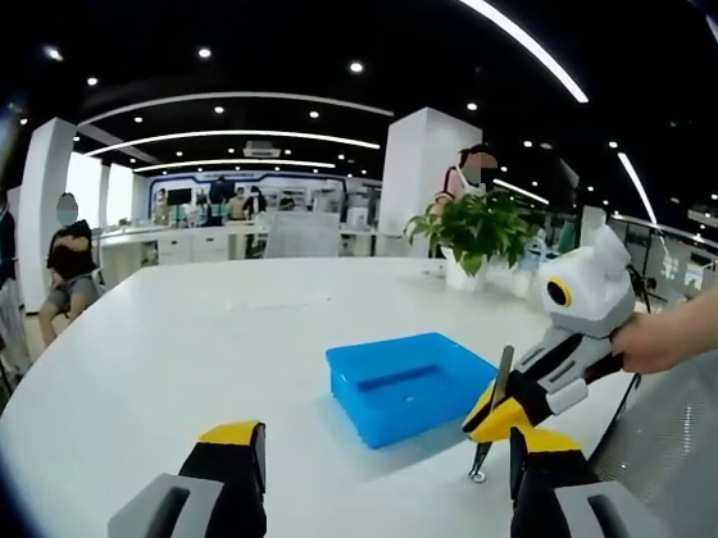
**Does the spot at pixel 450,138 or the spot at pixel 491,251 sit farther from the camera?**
The spot at pixel 450,138.

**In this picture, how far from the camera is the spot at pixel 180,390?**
Around 267 mm.

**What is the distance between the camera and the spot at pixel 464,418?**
Around 259 mm.

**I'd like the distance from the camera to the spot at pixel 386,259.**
Around 1272 mm.

